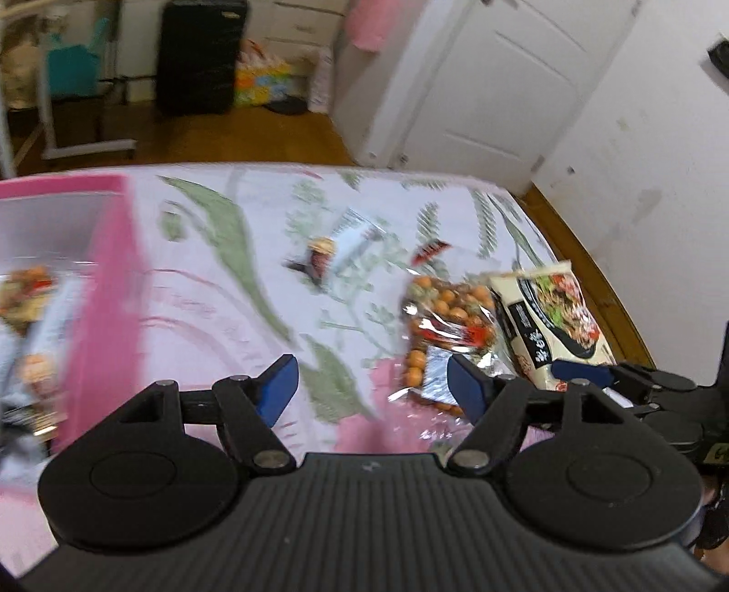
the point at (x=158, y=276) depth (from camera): 10 inches
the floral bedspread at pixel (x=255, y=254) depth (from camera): 12 inches
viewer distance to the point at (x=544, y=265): 18 inches
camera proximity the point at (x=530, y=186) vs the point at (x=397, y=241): the point at (x=397, y=241)
